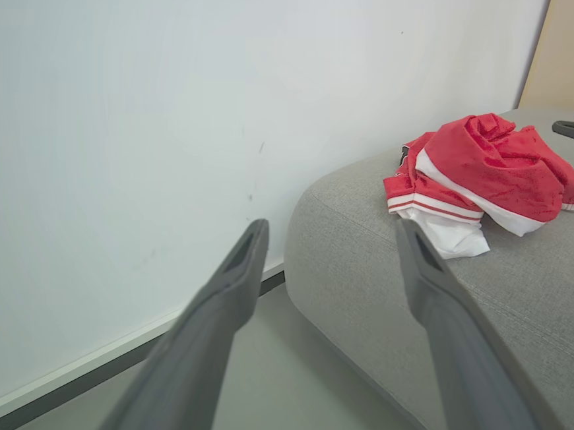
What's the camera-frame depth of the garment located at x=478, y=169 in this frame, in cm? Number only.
34.2
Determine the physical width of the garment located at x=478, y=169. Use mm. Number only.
127
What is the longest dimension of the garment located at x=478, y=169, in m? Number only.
0.199
